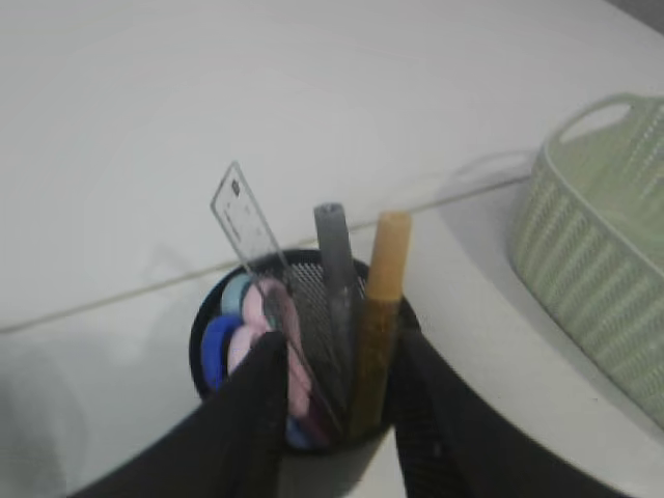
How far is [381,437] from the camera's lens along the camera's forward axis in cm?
17.2

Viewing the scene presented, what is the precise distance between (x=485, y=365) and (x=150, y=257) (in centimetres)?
21.2

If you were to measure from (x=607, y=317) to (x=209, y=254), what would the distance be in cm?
23.2

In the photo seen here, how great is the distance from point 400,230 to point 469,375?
0.16m

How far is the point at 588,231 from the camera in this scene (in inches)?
10.21

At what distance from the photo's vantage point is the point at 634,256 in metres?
0.24

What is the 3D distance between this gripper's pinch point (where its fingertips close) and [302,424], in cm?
6.1

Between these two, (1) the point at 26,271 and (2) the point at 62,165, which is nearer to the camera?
(1) the point at 26,271

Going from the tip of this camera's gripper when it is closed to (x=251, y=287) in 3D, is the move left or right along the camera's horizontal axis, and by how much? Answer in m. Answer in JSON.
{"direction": "left", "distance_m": 0.032}

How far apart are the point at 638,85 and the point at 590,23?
128 mm

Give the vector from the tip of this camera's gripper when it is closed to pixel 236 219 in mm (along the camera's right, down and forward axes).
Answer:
(-34, -36, 47)

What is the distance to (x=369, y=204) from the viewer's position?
0.37 m

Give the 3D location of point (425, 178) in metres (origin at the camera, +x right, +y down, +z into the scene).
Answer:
(0.072, -0.041, 0.396)

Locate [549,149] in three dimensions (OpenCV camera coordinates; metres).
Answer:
(0.124, -0.047, 0.294)

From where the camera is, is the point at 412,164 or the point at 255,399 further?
the point at 412,164

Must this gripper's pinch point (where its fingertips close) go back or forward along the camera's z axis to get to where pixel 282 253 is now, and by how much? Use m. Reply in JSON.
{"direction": "forward", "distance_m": 0.081}

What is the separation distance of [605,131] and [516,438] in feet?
1.02

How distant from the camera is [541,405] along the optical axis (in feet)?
0.94

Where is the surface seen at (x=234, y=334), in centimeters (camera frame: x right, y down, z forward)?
(-3.4, 3.5, 17.6)

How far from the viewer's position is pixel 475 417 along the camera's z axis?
81 mm

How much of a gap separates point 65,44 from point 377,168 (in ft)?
0.99

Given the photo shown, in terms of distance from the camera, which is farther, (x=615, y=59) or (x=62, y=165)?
(x=615, y=59)

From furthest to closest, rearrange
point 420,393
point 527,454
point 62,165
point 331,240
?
point 62,165
point 331,240
point 420,393
point 527,454

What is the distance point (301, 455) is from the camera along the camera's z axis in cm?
15.6

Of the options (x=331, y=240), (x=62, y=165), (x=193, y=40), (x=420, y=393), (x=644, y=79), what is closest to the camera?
(x=420, y=393)

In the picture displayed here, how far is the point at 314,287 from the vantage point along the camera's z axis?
20.6 cm

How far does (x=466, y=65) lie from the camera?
0.51m
